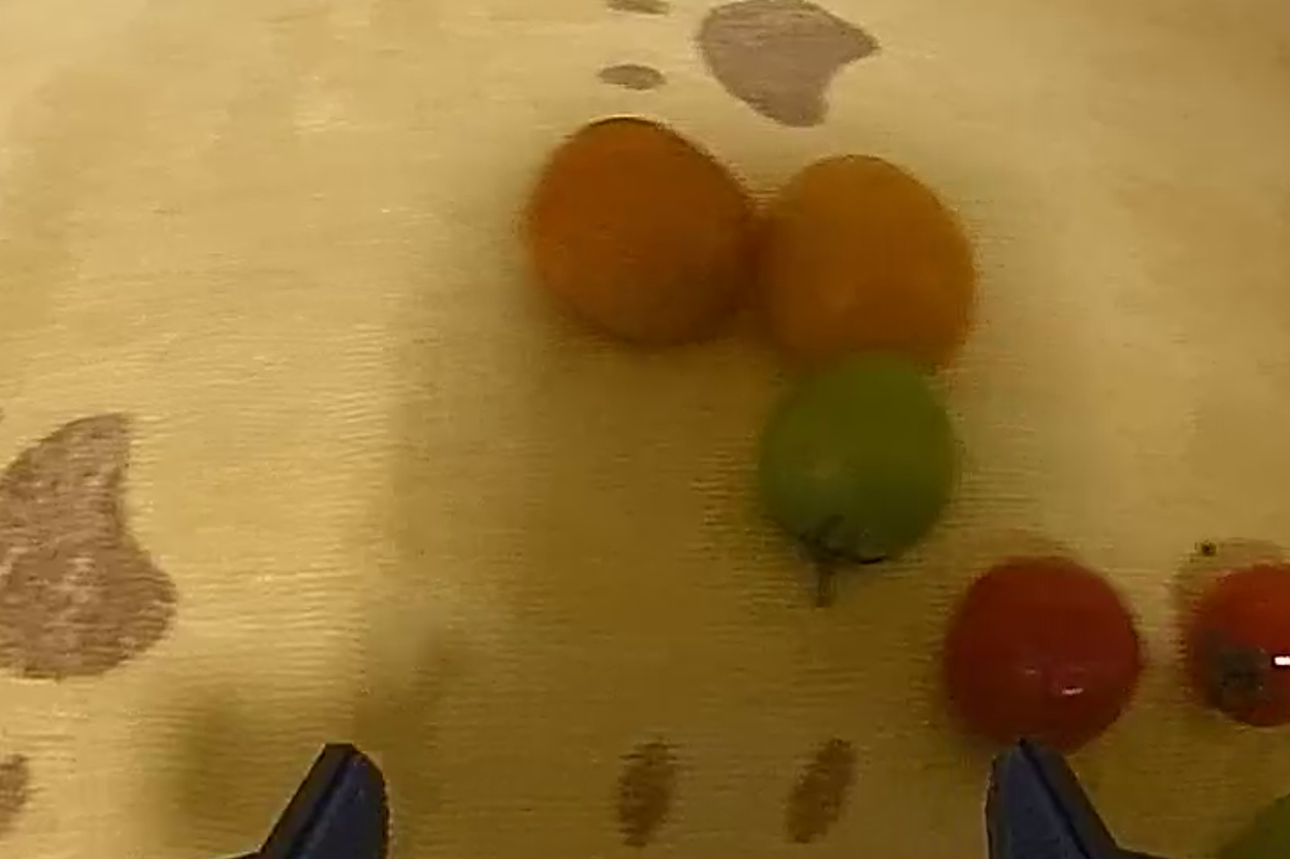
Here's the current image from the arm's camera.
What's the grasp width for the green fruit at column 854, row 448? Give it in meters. 0.029 m
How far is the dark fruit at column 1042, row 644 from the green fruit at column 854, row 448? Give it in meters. 0.037 m
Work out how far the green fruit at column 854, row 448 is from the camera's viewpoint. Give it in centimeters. 15.1 cm
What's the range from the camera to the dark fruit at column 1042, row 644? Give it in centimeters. 14.2 cm
